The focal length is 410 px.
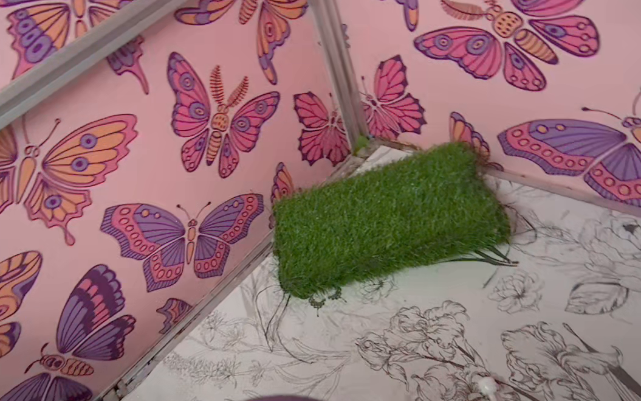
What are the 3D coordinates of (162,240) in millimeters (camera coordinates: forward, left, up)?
(668, 270, -65)

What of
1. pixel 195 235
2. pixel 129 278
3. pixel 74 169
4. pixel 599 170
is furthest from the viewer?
pixel 195 235

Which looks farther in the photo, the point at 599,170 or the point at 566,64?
the point at 599,170

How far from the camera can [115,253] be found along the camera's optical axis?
24.32 inches

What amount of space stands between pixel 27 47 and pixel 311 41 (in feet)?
1.489

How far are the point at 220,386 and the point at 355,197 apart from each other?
1.142ft

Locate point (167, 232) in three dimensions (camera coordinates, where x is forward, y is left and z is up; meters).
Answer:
(0.672, 0.262, -0.051)

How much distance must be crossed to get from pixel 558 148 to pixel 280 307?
0.453 meters

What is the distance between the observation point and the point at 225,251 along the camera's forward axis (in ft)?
2.506

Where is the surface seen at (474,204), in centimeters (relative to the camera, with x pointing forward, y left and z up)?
(58.8, -20.6, -0.8)

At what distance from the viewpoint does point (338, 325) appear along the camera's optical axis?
569 mm

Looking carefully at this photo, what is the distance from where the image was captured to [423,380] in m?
0.480

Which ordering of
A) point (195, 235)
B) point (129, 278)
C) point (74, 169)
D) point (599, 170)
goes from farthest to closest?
1. point (195, 235)
2. point (129, 278)
3. point (599, 170)
4. point (74, 169)

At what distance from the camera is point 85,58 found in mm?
510

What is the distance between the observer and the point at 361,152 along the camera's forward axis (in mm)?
884

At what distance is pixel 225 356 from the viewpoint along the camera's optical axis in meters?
0.587

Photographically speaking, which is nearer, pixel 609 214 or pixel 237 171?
pixel 609 214

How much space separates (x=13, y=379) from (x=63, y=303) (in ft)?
0.427

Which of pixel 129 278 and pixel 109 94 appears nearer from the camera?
pixel 109 94

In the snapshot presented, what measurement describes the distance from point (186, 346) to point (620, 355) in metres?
0.559

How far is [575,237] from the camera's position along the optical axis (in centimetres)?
56.2

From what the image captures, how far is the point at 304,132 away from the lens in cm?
82.0

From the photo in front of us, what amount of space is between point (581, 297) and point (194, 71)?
0.591 meters
